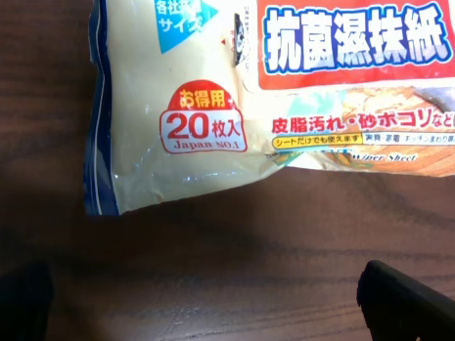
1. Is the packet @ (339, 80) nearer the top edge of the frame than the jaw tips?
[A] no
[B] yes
B
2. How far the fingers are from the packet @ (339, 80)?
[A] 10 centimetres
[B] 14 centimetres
A
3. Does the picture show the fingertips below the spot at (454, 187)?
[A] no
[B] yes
B
